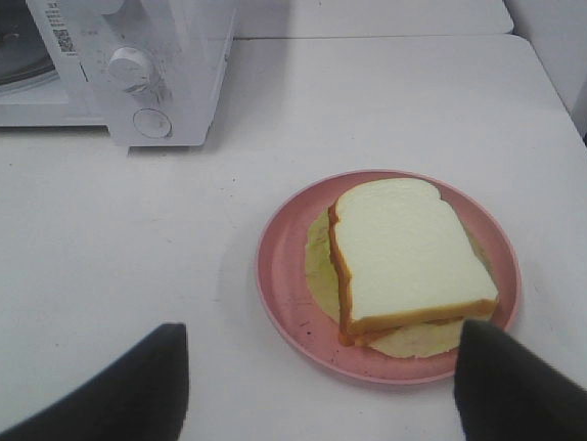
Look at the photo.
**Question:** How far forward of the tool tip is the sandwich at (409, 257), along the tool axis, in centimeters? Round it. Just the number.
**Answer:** 24

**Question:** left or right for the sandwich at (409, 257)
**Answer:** right

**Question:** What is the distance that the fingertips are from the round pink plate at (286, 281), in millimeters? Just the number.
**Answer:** 297

